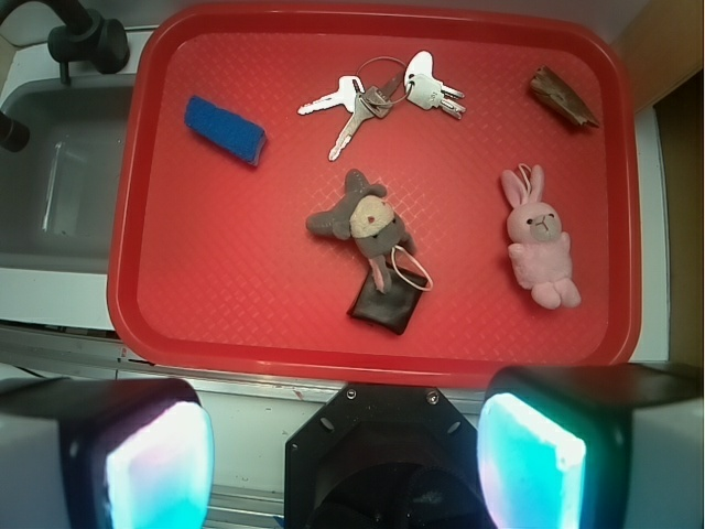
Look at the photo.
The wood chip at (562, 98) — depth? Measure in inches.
~10.2 inches

